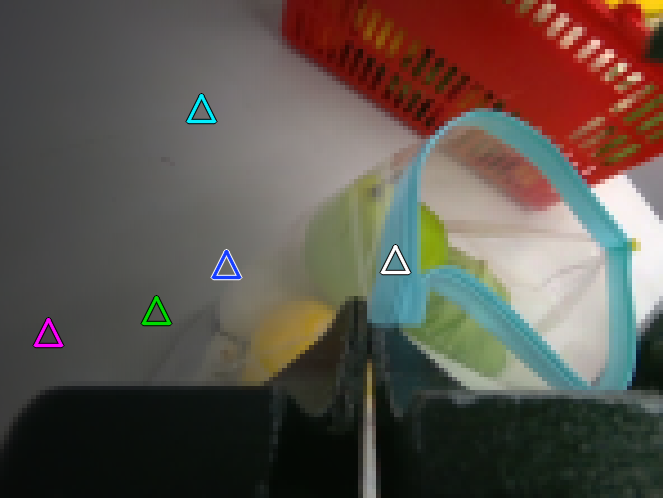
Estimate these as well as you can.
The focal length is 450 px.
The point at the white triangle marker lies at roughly 0.130m from the camera.
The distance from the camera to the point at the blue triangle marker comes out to 0.393m.
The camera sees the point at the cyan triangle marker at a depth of 0.449m.
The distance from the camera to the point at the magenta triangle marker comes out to 0.330m.
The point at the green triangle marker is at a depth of 0.359m.
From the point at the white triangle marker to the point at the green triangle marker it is 0.279m.
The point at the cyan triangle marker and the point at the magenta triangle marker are 0.239m apart.
